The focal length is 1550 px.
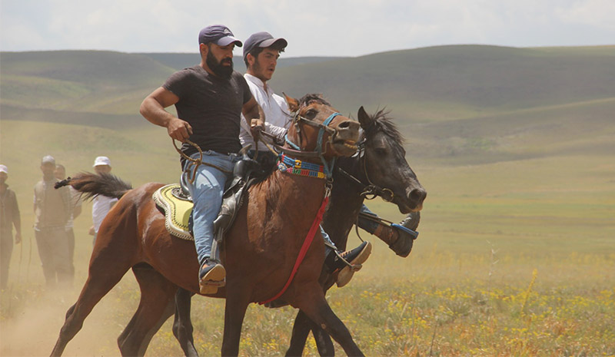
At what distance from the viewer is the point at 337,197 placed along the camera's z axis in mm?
15461

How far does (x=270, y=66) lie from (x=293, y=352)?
9.77 feet

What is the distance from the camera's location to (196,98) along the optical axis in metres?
14.0

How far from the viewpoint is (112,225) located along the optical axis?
1566 cm

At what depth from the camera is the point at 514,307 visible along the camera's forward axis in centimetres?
2433

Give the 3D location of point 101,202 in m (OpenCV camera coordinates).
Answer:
(-3.60, 0.42, 27.16)

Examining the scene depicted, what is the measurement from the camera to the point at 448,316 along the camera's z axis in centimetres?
2294

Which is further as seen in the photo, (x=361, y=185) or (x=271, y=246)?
(x=361, y=185)

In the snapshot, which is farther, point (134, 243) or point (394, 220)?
point (394, 220)

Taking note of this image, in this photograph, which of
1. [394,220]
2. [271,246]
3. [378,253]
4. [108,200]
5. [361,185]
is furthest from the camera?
[394,220]

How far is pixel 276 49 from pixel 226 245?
3160 millimetres

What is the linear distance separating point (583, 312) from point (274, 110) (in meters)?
9.46

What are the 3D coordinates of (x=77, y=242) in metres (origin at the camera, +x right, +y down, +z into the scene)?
(-9.07, 2.51, 61.16)

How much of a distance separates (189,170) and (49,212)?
1838cm

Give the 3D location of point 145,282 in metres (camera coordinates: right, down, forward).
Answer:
(-1.68, 1.08, 16.09)

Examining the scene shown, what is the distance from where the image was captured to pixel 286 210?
13000 millimetres

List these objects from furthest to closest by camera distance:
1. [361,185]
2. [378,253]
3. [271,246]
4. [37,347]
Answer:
1. [378,253]
2. [37,347]
3. [361,185]
4. [271,246]

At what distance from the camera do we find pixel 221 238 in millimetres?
12977

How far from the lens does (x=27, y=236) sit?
61406 mm

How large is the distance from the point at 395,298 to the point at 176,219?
13.1 meters

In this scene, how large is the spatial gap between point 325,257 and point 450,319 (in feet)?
29.6

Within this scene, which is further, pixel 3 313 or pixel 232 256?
pixel 3 313

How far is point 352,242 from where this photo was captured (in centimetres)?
6391
